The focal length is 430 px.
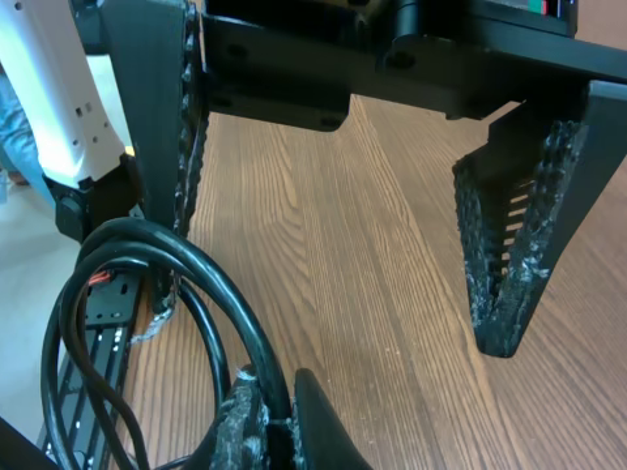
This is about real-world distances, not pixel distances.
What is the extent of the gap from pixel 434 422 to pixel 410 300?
142 mm

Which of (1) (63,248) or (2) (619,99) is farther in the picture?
(1) (63,248)

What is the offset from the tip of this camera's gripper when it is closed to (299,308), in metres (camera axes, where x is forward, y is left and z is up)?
(0.393, 0.010, -0.050)

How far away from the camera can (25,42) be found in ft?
0.99

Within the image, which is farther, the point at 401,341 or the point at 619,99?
the point at 401,341

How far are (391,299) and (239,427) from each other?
0.45 metres

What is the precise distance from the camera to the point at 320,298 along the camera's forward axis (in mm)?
499

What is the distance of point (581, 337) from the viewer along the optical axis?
48.0 centimetres

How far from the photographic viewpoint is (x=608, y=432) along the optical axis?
0.40 metres

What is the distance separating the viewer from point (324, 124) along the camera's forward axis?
0.517 feet

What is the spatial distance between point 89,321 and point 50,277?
58.00 inches

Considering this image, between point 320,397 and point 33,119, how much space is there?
1.265 feet

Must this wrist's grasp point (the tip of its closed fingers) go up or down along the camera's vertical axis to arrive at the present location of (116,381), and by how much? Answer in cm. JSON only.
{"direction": "down", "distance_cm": 10.6}

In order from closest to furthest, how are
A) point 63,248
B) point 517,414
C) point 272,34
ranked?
point 272,34 < point 517,414 < point 63,248

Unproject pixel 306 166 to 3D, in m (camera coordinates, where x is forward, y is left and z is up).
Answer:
(0.697, 0.013, 0.113)

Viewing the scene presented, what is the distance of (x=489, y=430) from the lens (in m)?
0.40

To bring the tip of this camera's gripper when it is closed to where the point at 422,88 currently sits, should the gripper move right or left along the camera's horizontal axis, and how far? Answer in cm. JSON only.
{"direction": "right", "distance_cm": 4.1}

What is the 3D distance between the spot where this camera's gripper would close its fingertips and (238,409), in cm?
2.6

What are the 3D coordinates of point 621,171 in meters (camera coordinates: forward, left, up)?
(0.723, -0.506, 0.105)

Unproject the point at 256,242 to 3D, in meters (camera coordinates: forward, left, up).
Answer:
(0.563, 0.076, -0.009)

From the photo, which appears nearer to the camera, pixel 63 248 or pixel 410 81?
pixel 410 81

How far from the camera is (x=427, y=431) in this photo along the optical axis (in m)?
0.39

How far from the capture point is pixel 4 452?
0.26 metres

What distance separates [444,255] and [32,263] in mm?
1761

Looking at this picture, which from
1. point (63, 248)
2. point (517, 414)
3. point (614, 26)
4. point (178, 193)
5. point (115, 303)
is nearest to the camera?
point (178, 193)

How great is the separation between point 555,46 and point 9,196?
2489mm

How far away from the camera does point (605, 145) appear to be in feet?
0.38
